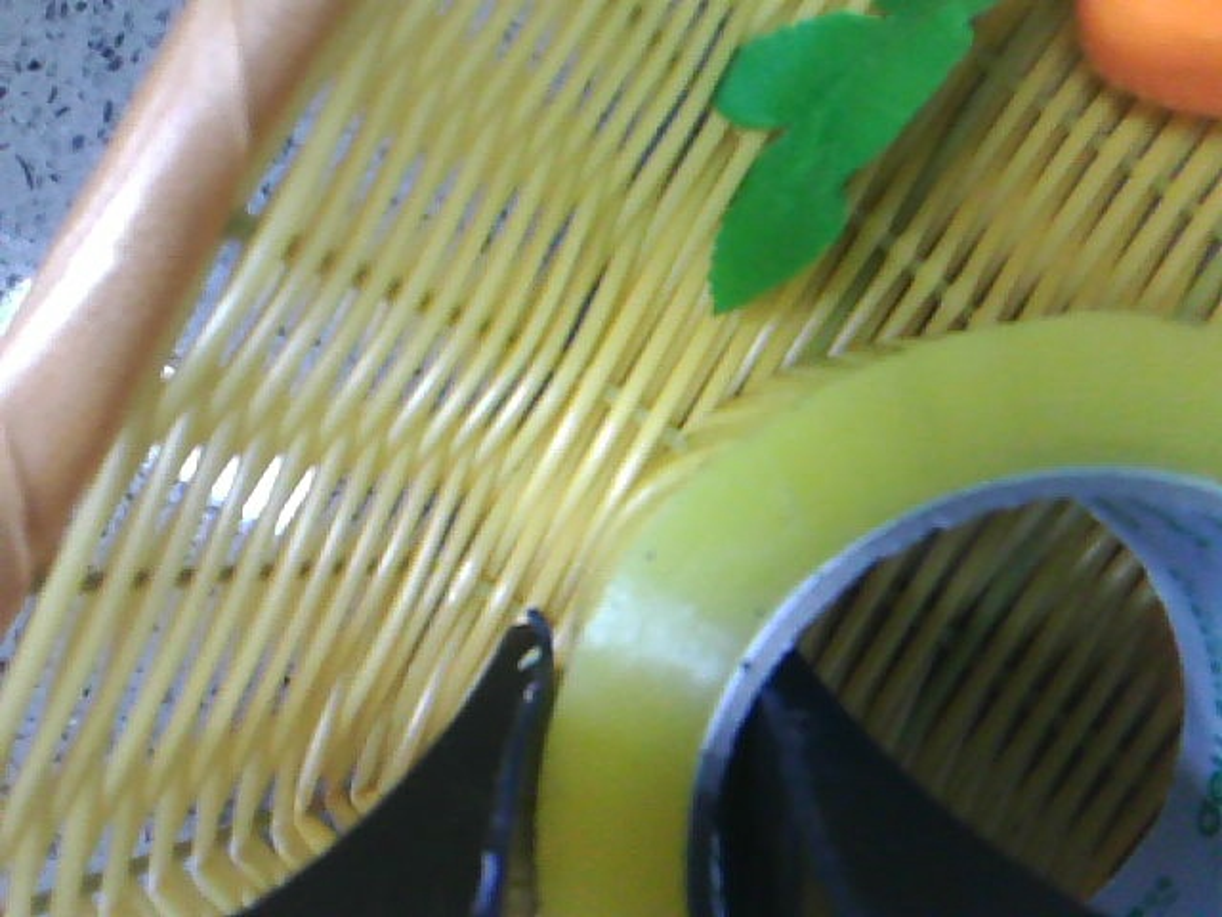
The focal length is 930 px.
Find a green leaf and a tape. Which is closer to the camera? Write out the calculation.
Green leaf: pixel (823, 127), depth ≈ 14.1 cm
Tape: pixel (839, 497), depth ≈ 8.6 cm
Depths: 8.6 < 14.1
Closer to the camera: tape
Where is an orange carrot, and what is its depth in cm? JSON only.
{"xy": [1156, 50], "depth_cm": 12.2}
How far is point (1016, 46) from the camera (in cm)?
14.6
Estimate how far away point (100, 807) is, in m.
0.12
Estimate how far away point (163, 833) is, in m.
0.12
